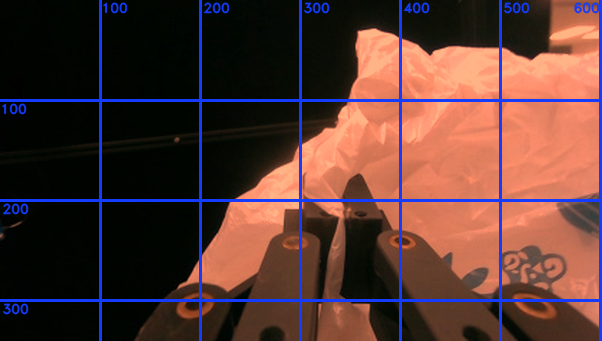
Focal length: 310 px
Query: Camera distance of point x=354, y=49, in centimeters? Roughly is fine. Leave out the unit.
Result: 125
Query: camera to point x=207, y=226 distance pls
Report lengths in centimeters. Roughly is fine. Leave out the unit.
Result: 117
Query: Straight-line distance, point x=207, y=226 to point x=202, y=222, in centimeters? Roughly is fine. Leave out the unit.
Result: 2
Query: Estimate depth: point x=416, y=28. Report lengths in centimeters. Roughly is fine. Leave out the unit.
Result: 132
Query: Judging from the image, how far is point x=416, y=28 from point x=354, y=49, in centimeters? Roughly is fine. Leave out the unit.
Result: 31
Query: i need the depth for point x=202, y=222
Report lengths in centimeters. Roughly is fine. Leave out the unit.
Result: 116
